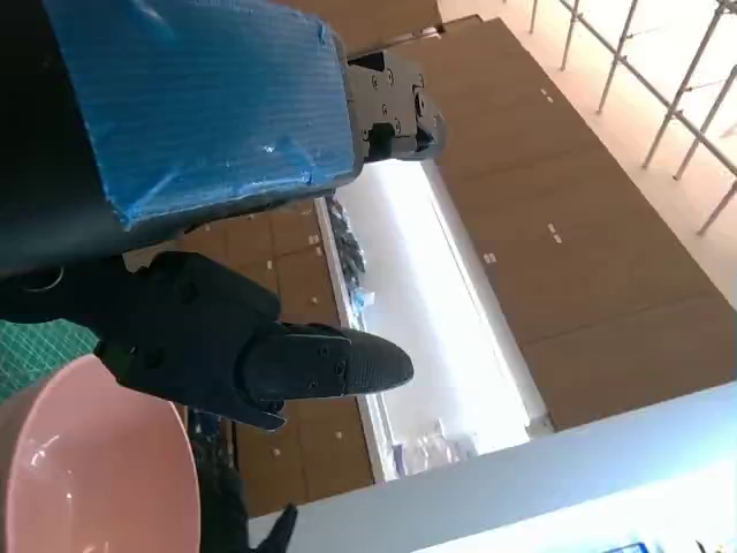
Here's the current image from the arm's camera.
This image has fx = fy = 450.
**Question:** Does point x=696, y=489 fall at a range of less than 0.5 m from the camera?
**Answer:** No.

**Question:** Is point x=275, y=226 more than 1 m from where the picture was taken?
**Answer:** Yes.

**Question:** How far into the scene is point x=486, y=366, counting from the camera in m?
**Answer:** 1.91 m.

**Question:** Determine whether point x=690, y=139 is positioned at a distance of less than 4.6 m from the camera.
**Answer:** Yes.

**Question:** Which one is deeper in the image, point x=242, y=262 or point x=522, y=351?
**Answer:** Point x=242, y=262.

**Question:** What's the range from the camera to point x=417, y=187 in m?
**Answer:** 2.44 m.

